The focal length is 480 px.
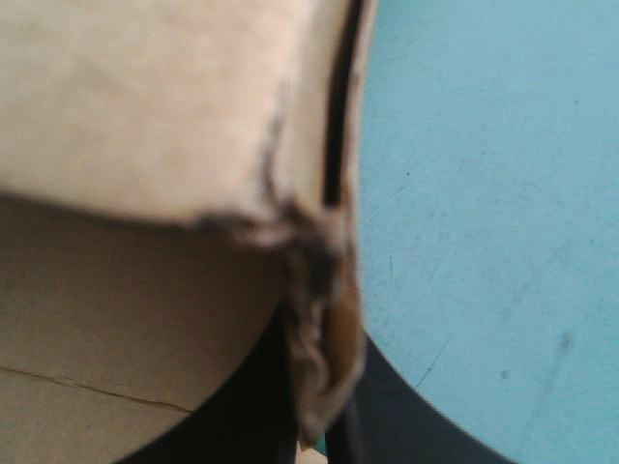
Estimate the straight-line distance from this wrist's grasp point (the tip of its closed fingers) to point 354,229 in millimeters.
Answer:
145

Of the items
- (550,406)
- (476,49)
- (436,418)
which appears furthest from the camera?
(476,49)

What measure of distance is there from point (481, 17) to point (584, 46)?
2.73 inches

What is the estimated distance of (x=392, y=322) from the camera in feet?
0.820

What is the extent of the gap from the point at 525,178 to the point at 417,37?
4.48 inches

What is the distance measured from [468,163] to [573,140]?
0.067 metres

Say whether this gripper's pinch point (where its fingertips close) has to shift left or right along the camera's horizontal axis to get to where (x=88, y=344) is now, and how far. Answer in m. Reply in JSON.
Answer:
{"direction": "left", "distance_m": 0.101}

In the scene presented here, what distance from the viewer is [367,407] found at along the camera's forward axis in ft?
0.243

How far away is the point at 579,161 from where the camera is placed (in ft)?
0.940

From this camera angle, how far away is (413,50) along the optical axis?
0.309 m

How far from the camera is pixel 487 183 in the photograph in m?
0.280

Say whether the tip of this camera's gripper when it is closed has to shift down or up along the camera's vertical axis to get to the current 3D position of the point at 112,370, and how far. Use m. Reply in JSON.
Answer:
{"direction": "down", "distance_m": 0.041}

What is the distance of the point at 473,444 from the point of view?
0.213 feet

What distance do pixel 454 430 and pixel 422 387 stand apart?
0.602 feet

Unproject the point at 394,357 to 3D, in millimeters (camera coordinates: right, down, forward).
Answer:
(43, 75, 244)

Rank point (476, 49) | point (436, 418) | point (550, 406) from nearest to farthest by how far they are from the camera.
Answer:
point (436, 418) → point (550, 406) → point (476, 49)

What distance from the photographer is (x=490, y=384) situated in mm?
241

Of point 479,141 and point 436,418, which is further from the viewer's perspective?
point 479,141

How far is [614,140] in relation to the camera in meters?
0.292

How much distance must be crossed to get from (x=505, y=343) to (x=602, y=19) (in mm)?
231

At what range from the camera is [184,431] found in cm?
6.5

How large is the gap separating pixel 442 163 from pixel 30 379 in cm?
24.0

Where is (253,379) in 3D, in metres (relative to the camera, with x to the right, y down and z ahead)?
(-0.009, 0.029, 0.082)

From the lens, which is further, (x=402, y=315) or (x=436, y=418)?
(x=402, y=315)

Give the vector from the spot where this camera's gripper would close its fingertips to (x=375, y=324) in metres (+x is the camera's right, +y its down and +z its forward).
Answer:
(0.034, 0.028, 0.127)

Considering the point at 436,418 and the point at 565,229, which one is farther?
the point at 565,229

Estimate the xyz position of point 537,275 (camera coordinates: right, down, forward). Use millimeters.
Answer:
(124, 36, 262)
